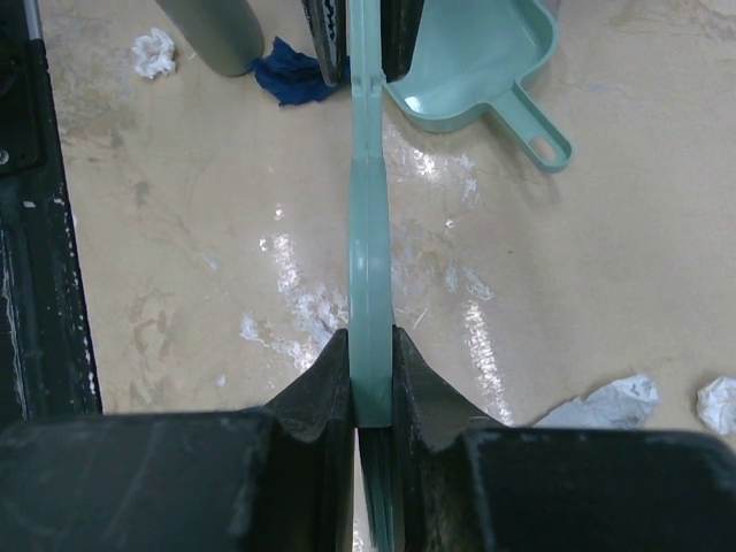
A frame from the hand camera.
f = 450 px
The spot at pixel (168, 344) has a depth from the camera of 37.8 centimetres.
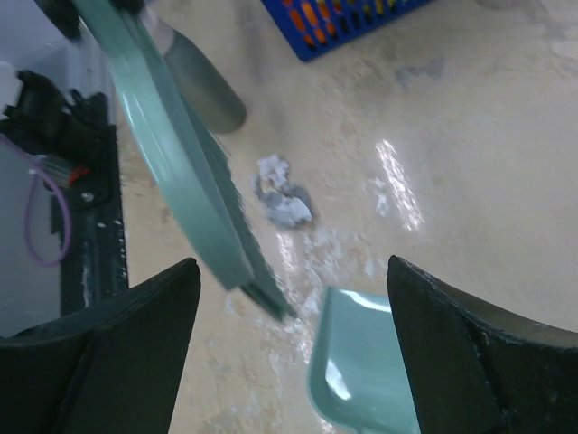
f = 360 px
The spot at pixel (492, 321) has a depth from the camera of 8.2 centimetres.
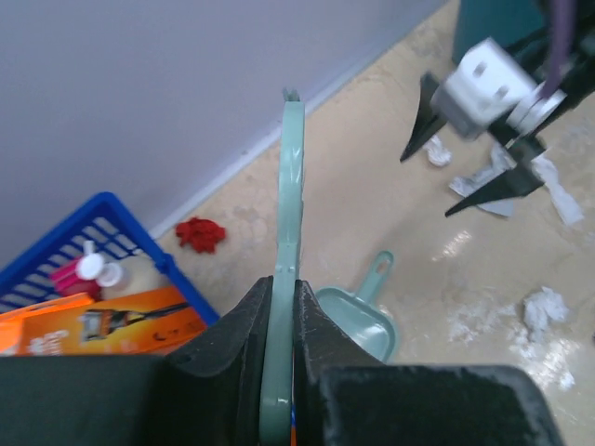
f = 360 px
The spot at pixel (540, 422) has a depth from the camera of 3.0 centimetres.
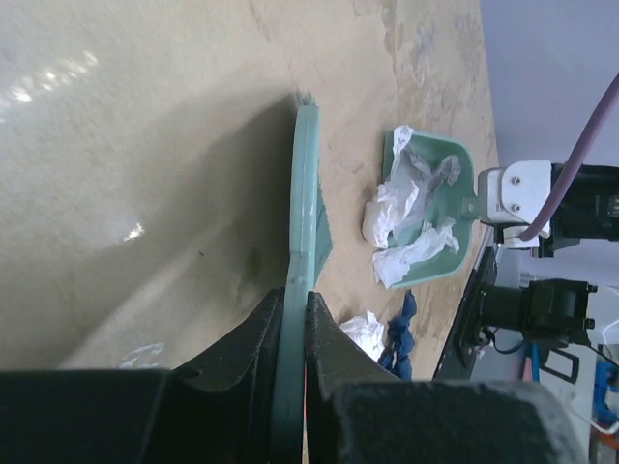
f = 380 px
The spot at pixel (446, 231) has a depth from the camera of 40.5 centimetres.
